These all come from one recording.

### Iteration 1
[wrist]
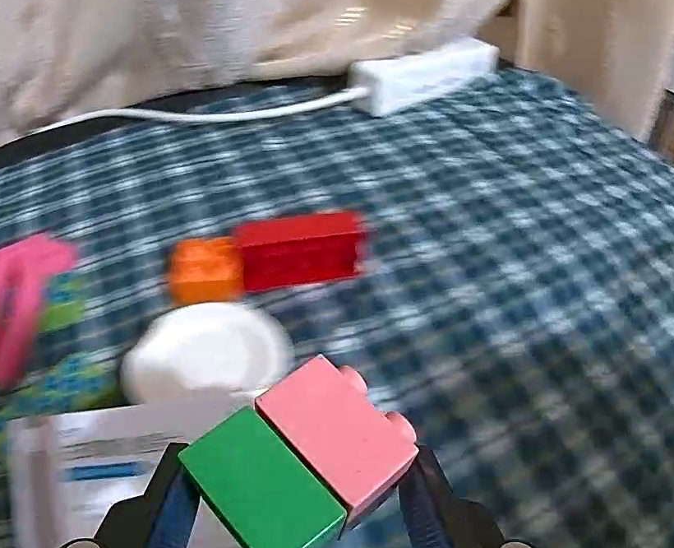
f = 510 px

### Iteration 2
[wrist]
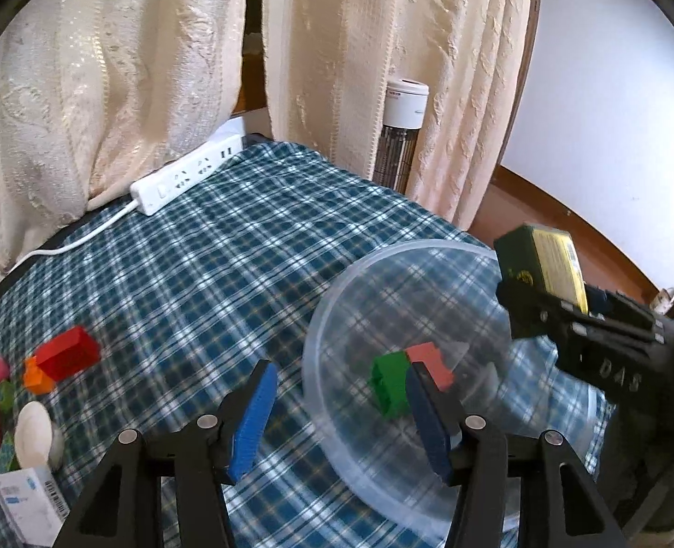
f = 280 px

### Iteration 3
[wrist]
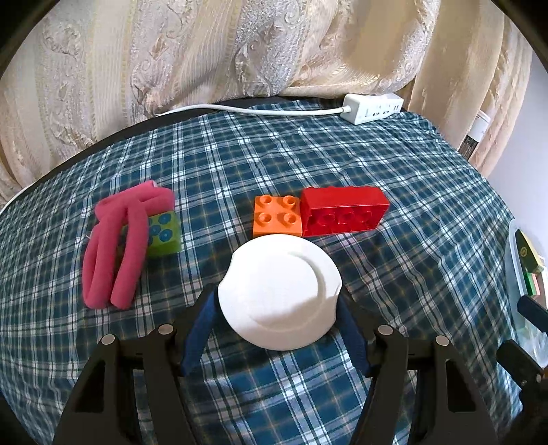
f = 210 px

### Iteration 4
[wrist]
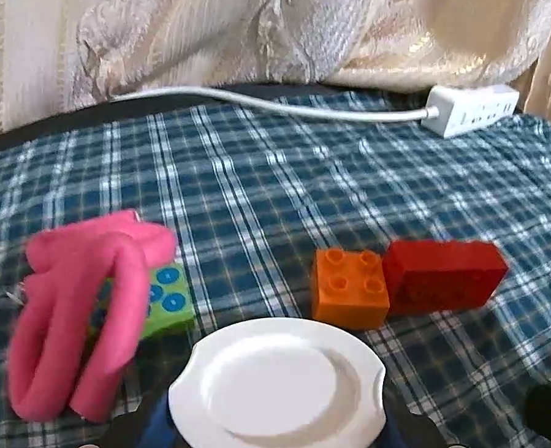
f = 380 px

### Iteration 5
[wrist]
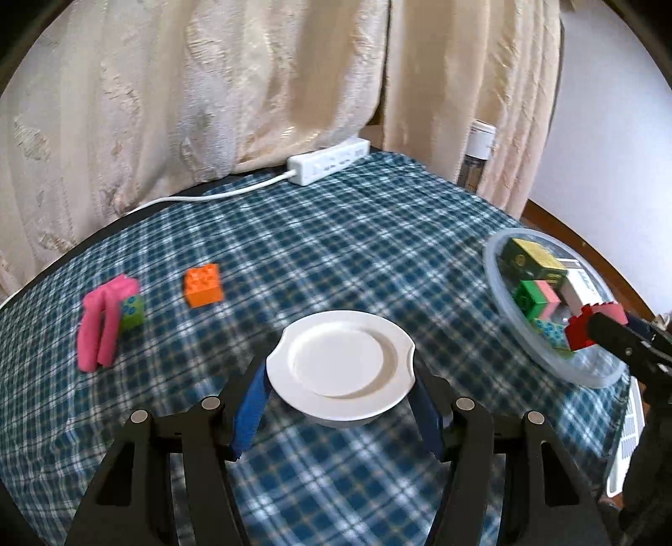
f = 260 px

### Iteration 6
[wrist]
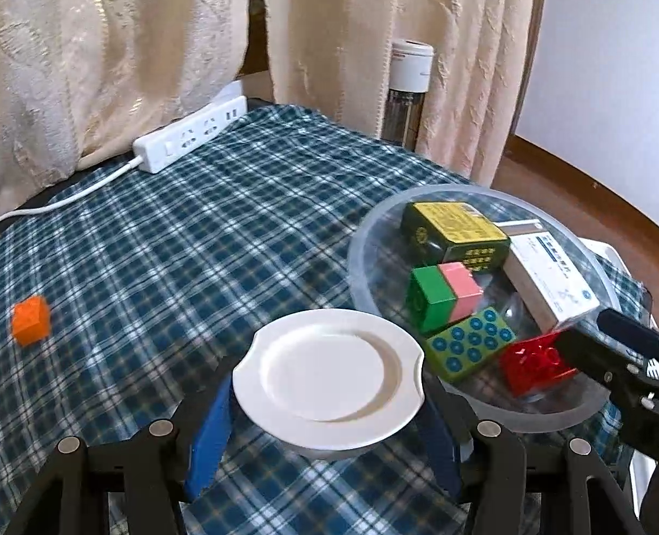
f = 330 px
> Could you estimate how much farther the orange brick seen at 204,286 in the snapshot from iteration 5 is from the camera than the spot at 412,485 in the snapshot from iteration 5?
about 8.3 cm
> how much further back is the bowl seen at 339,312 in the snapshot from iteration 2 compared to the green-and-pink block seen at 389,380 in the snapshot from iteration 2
about 4.0 cm
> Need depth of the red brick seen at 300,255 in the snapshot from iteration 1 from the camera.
about 25.7 cm
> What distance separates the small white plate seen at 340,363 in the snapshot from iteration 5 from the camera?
about 10.7 cm
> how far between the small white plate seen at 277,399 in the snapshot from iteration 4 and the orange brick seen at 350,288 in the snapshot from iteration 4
about 7.0 cm
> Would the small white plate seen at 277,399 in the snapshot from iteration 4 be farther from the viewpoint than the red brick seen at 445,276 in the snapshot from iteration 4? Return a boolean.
false
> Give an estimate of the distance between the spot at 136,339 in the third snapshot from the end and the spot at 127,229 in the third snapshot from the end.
about 6.4 cm
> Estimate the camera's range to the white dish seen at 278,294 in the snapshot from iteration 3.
about 10.6 cm
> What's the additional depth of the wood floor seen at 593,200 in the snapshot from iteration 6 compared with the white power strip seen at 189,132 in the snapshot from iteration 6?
about 146.5 cm
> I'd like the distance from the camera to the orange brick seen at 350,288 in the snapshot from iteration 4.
about 15.7 cm
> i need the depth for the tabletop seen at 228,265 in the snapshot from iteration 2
about 24.6 cm
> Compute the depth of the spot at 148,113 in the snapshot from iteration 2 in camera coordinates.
about 28.8 cm
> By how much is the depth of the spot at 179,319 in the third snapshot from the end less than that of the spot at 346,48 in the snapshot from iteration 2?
21.1 cm
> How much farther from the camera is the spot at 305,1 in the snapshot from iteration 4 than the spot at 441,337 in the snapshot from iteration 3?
20.7 cm
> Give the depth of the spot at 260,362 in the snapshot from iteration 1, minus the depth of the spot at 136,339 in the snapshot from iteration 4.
7.4 cm
